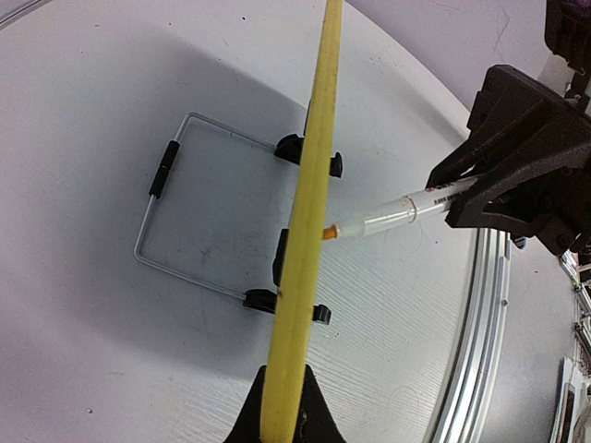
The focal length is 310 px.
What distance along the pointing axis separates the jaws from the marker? 3.3cm
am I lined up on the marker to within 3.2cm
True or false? false
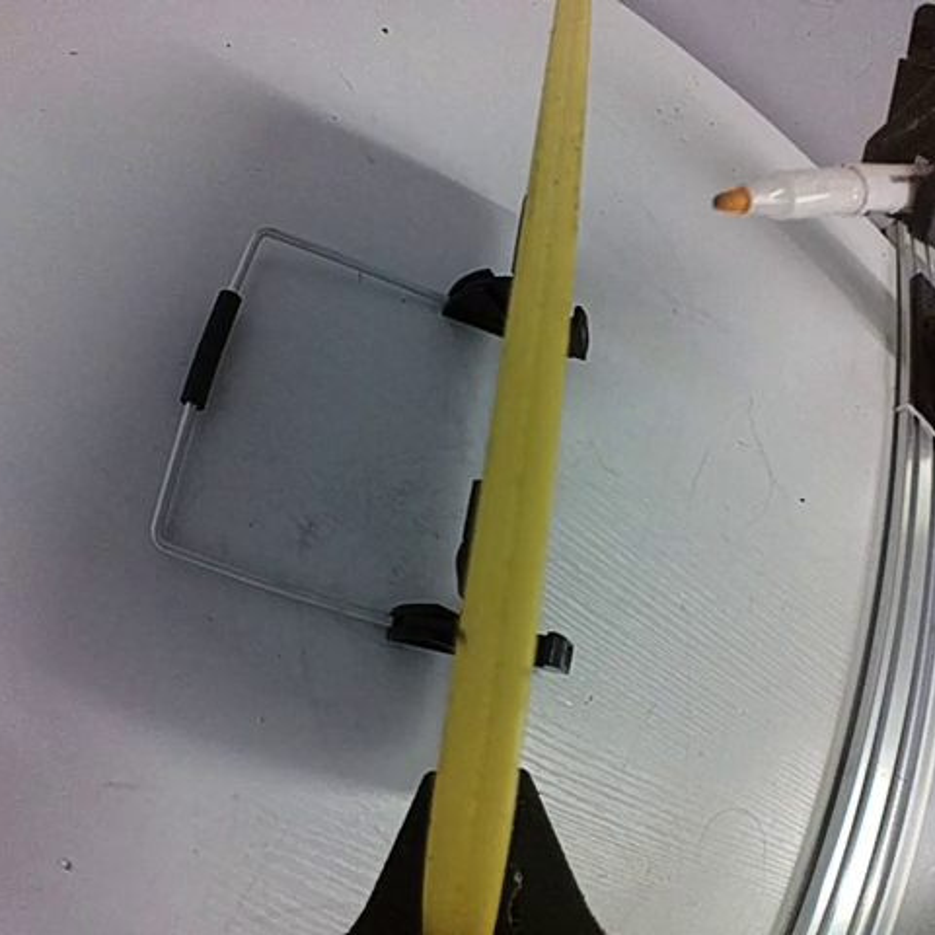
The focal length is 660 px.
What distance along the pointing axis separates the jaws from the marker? 4.6cm
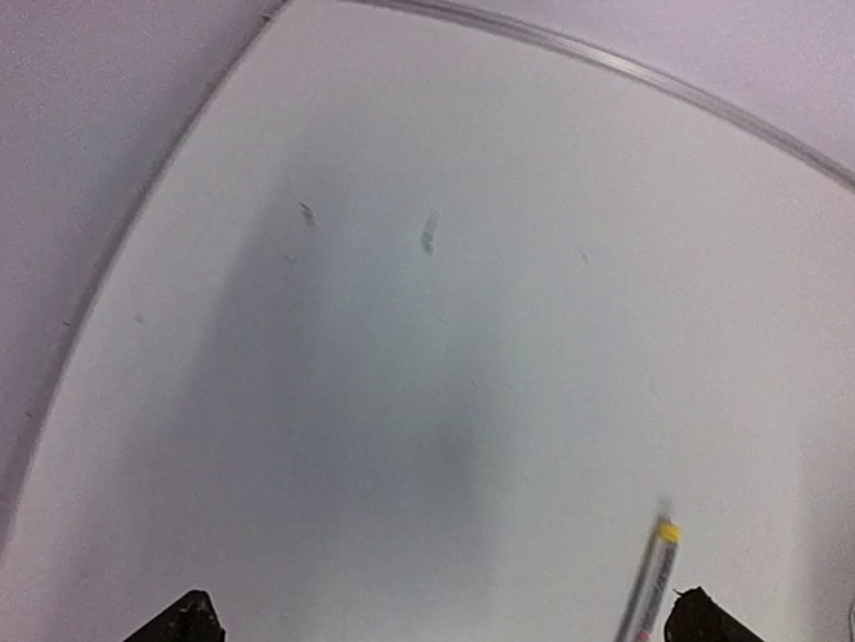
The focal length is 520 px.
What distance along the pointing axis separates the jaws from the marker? 7.5cm
